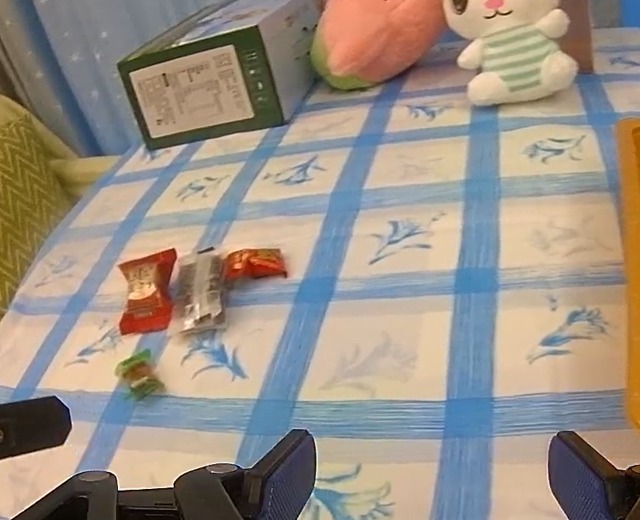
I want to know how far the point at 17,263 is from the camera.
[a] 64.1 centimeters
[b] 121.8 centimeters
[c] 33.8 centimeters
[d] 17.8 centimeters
b
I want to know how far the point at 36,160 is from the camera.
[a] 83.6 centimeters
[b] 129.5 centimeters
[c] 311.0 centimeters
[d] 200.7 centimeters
b
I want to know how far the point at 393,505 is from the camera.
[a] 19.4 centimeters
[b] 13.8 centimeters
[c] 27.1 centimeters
c
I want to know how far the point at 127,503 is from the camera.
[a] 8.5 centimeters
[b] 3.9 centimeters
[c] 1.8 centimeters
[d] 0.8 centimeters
a
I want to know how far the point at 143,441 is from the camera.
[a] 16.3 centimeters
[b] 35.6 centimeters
b
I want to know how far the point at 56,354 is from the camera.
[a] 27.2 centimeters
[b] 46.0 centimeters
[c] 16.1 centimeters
b
